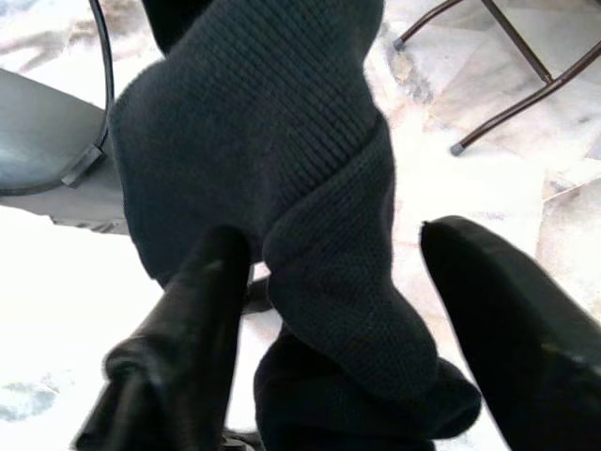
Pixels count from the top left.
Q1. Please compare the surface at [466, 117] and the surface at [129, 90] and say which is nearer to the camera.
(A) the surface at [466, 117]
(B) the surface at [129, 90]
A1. (B)

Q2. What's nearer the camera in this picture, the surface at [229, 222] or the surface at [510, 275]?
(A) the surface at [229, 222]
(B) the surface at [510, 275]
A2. (B)

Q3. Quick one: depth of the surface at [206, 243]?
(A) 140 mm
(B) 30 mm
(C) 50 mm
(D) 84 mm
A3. (D)

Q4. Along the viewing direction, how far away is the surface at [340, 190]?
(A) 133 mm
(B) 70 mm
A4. (B)

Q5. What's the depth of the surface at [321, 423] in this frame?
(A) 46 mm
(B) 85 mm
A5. (B)

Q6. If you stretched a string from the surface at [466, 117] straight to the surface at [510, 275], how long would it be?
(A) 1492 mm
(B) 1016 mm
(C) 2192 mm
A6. (B)

